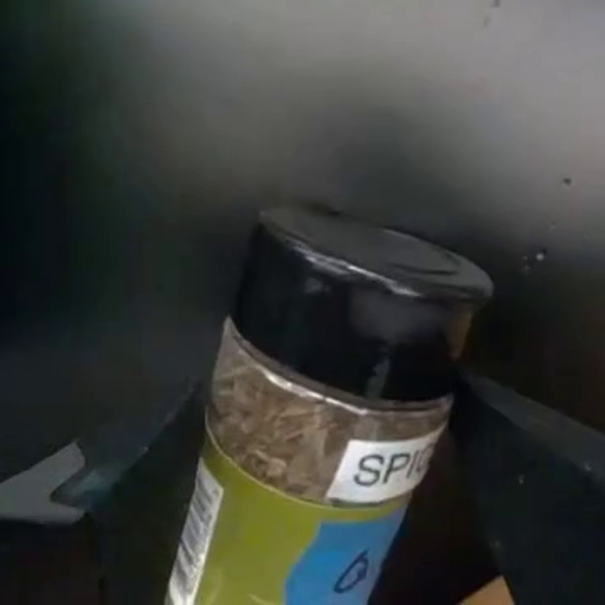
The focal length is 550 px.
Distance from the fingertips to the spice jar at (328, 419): 2.6 cm.
